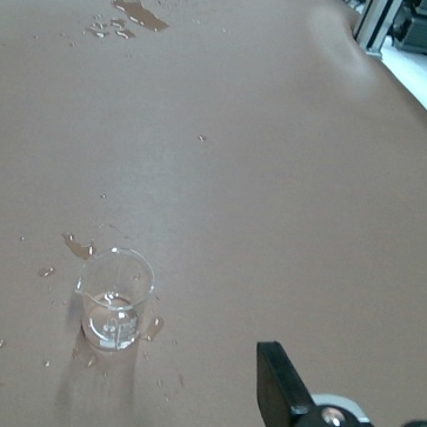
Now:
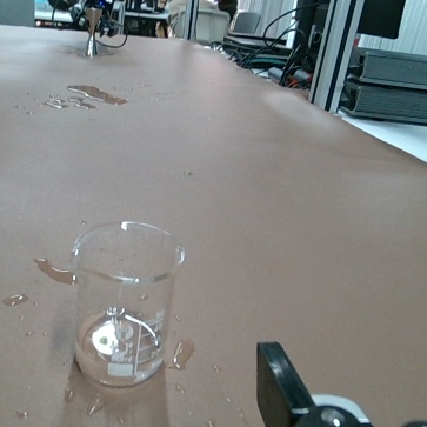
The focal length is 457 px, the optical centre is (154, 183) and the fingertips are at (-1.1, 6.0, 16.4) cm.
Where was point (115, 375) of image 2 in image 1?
[104, 346]
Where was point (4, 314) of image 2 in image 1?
[36, 284]
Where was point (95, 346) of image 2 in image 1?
[92, 327]
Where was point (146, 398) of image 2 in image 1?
[123, 360]
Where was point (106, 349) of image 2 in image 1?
[97, 333]
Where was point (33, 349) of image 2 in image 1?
[55, 315]
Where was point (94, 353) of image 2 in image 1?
[92, 330]
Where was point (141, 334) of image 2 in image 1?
[122, 320]
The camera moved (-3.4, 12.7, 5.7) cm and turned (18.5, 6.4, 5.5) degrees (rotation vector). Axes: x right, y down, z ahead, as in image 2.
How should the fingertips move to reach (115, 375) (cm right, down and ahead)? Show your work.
Match in image 1: (104, 346)
Lens distortion: small
With the camera's turn undone = (104, 346) rotated by (-18.5, -6.4, -5.5) degrees = (63, 555)
Shift in y = 555 − 375 = 180 px
Pixels from centre = 555 − 183 = 372 px
Depth = (focal length × move down − pixels from centre × move ahead) ÷ shift = (457 × 12.7 − 372 × 5.7) ÷ 180 = (5803.9 − 2120.4) ÷ 180 = 3683.5 ÷ 180 = 20.5 cm
Right of the camera = (x − centre x) × depth ÷ focal length = (115 − 154) × 20.5 ÷ 457 = -1.7 cm
Down from the camera = (y − centre y) × depth ÷ focal length = (375 − 183) × 20.5 ÷ 457 = 8.6 cm
Offset = (right, down, depth) − fingertips = (-1.7, 8.6, 20.5) − (-1.1, 6.0, 16.4) = (-0.6, 2.6, 4.1) cm
Between the fingers? no
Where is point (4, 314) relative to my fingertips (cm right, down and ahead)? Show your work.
Match in image 1: (36, 284)
Lens distortion: small
With the camera's turn undone = (36, 284) rotated by (-18.5, -6.4, -5.5) degrees = (-22, 482)
Shift in y = 482 − 314 = 168 px
Pixels from centre = 482 − 183 = 299 px
Depth = (focal length × move down − pixels from centre × move ahead) ÷ shift = (457 × 12.7 − 299 × 5.7) ÷ 168 = (5803.9 − 1704.3) ÷ 168 = 4099.6 ÷ 168 = 24.4 cm
Right of the camera = (x − centre x) × depth ÷ focal length = (4 − 154) × 24.4 ÷ 457 = -8.0 cm
Down from the camera = (y − centre y) × depth ÷ focal length = (314 − 183) × 24.4 ÷ 457 = 7.0 cm
Offset = (right, down, depth) − fingertips = (-8.0, 7.0, 24.4) − (-1.1, 6.0, 16.4) = (-6.9, 1.0, 8.0) cm
Between the fingers? no
